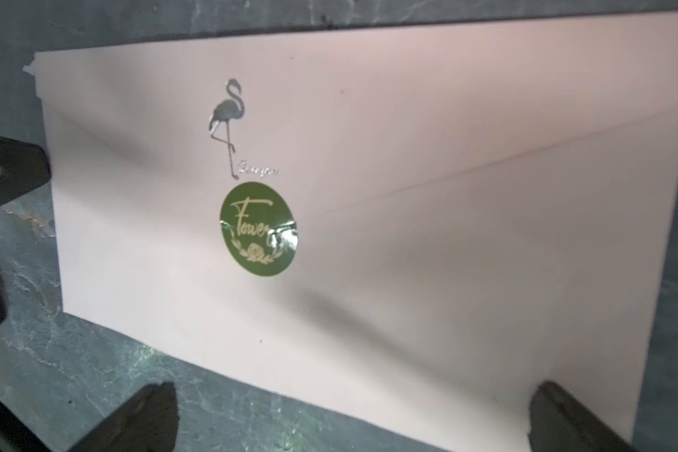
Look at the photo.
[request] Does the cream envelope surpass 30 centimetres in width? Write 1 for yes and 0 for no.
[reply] 0
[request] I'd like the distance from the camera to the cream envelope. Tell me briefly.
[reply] 9.4 centimetres.
